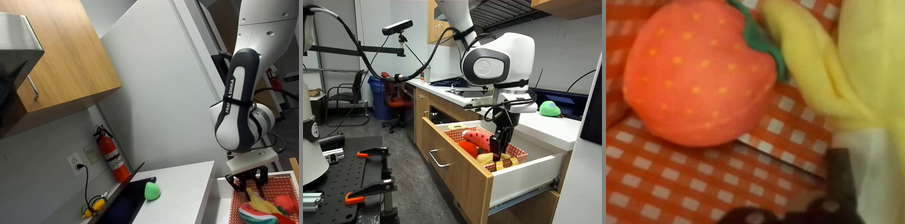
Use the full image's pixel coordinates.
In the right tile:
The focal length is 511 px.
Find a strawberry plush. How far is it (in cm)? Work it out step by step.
Location: (700, 72)
Endpoints: (641, 120), (760, 26)
Span in the image = √((760 - 641)² + (120 - 26)²) = 152 px
Physical span ≈ 5.4 cm
Distance from the camera = focal length × physical span / span in the image = 511 × 5.4 / 152 = 18.2 cm
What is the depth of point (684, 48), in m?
0.17
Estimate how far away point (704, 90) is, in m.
0.17
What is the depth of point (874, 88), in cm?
17.1
